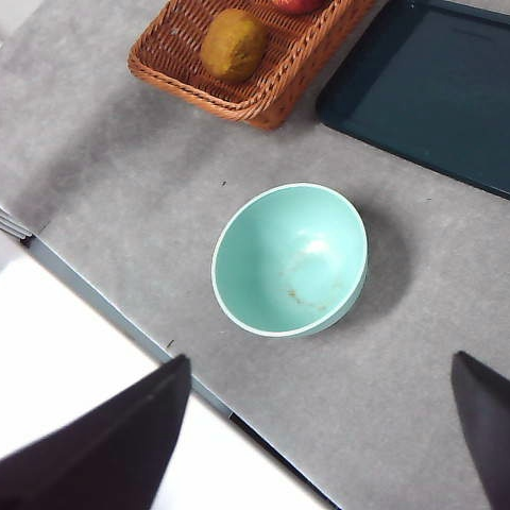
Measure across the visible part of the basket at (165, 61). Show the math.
Physical size ≈ 19.4 cm
Opposite edges: (129, 64), (323, 64)
Apparent size = 323 − 129 = 194 px
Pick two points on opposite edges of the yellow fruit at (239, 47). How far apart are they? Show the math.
Physical size ≈ 5.8 cm
Opposite edges: (206, 35), (263, 56)
Apparent size = √((263 − 206)² + (56 − 35)²) = 61 px
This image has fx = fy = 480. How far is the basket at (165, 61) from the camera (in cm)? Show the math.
Depth = focal length × physical size / apparent size = 480 × 19.4 / 194 = 48.0 cm
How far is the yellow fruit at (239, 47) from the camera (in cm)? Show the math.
Depth = focal length × physical size / apparent size = 480 × 5.8 / 61 = 45.6 cm
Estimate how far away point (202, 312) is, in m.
0.415
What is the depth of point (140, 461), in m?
0.096
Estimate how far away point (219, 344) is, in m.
0.398
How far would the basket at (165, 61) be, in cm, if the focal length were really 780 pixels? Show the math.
Depth = focal length × physical size / apparent size = 780 × 19.4 / 194 = 78.0 cm
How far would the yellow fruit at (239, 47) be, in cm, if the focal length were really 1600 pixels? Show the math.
Depth = focal length × physical size / apparent size = 1600 × 5.8 / 61 = 152.1 cm
